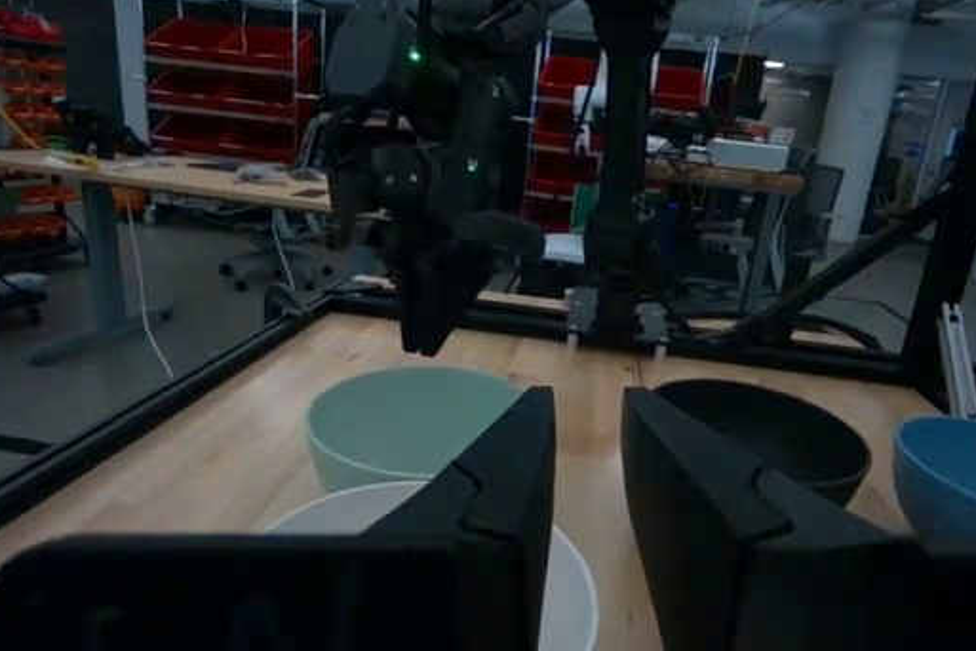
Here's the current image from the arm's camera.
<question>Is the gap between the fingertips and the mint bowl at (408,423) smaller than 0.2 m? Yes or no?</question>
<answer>no</answer>
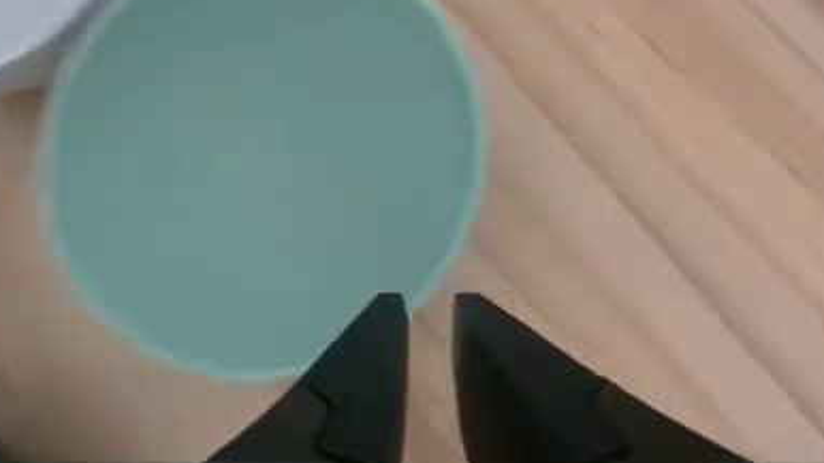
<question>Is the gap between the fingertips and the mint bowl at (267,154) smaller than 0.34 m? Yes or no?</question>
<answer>yes</answer>
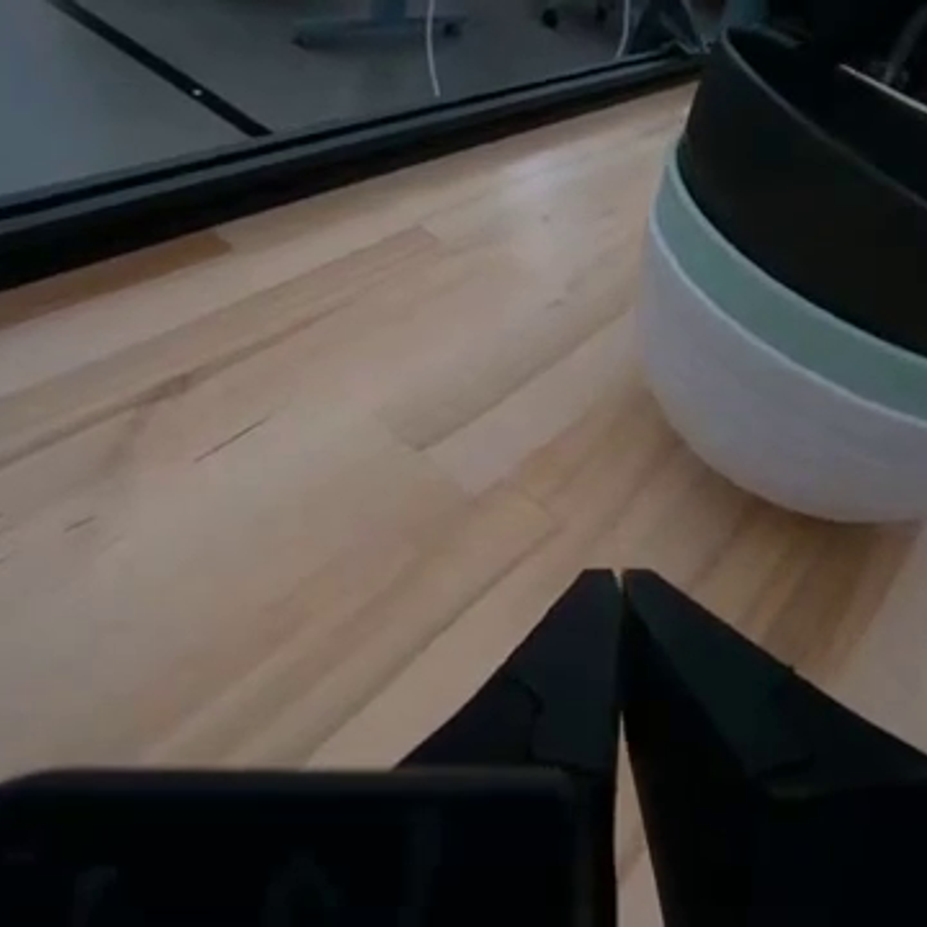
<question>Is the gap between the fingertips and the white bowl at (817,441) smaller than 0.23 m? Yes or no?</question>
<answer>yes</answer>
